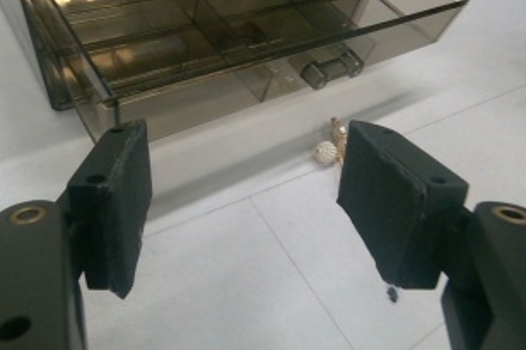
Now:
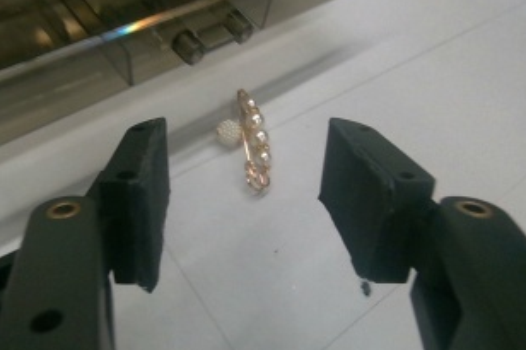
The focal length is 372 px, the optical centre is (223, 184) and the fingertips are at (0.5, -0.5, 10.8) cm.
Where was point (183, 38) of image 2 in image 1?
[313, 67]
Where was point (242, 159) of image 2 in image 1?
[335, 175]
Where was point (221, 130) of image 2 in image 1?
[321, 149]
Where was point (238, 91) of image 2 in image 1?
[332, 118]
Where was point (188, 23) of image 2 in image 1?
[314, 56]
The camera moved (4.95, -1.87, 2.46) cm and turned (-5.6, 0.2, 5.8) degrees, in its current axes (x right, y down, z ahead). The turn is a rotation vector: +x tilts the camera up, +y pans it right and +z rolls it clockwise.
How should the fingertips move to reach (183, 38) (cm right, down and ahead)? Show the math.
Match in image 1: (313, 67)
Lens distortion: small
With the camera's turn undone = (313, 67) rotated by (5.6, -0.2, -5.8) degrees = (300, 17)
Shift in x = 300 - 183 = 117 px
Pixels from centre = 300 - 223 = 77 px
Depth = (focal length × move right - pixels from centre × move ahead) / shift = (372 × 4.95 - 77 × 2.46) / 117 = (1841.4 - 189.42) / 117 = 1651.98 / 117 = 14.1 cm
Right of the camera = (x - centre x) × depth / focal length = (183 - 223) × 14.1 / 372 = -1.5 cm
Down from the camera = (y - centre y) × depth / focal length = (38 - 184) × 14.1 / 372 = -5.5 cm
Offset = (right, down, depth) - fingertips = (-1.5, -5.5, 14.1) - (0.5, -0.5, 10.8) = (-2.0, -5.0, 3.3) cm
Between the fingers? no
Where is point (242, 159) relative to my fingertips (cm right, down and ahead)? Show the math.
Match in image 1: (335, 175)
Lens distortion: small
With the camera's turn undone = (335, 175) rotated by (5.6, -0.2, -5.8) degrees = (331, 127)
Shift in x = 331 - 242 = 89 px
Pixels from centre = 331 - 223 = 108 px
Depth = (focal length × move right - pixels from centre × move ahead) / shift = (372 × 4.95 - 108 × 2.46) / 89 = (1841.4 - 265.68) / 89 = 1575.72 / 89 = 17.7 cm
Right of the camera = (x - centre x) × depth / focal length = (242 - 223) × 17.7 / 372 = 0.9 cm
Down from the camera = (y - centre y) × depth / focal length = (159 - 184) × 17.7 / 372 = -1.2 cm
Offset = (right, down, depth) - fingertips = (0.9, -1.2, 17.7) - (0.5, -0.5, 10.8) = (0.4, -0.7, 6.9) cm
Between the fingers? no
